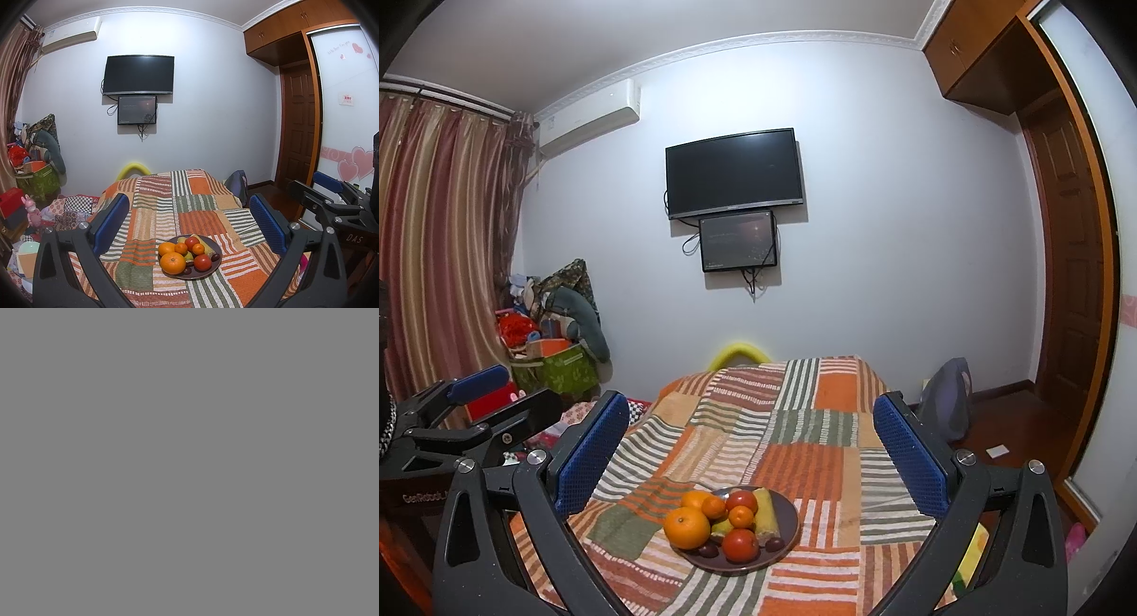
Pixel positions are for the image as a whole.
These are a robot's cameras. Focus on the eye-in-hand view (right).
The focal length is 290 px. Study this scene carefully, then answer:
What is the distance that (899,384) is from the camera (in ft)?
5.032

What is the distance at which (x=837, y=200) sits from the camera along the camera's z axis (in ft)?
4.661

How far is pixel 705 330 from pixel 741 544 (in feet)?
4.541

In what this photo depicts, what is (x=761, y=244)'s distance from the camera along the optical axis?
144.1 cm

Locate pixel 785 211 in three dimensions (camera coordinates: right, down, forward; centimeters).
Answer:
(18.5, -53.8, 147.2)

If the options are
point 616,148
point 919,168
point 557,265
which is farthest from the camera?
point 557,265

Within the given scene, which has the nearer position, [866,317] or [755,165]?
[755,165]

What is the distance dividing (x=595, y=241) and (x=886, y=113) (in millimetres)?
1951

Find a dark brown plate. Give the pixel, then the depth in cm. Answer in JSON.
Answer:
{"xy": [786, 536], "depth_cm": 32.9}

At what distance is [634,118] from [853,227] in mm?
1518

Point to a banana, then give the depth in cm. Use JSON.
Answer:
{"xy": [767, 514], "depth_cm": 36.0}

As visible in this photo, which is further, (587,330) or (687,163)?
(587,330)

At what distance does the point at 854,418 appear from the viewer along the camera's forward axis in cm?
64.4

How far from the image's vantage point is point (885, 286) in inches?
57.38

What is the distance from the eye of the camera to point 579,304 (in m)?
1.580

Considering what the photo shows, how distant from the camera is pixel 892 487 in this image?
0.410m

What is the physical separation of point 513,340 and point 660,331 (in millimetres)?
981

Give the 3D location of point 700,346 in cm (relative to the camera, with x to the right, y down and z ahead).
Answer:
(-28.4, 18.3, 166.1)

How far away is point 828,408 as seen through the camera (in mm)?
699
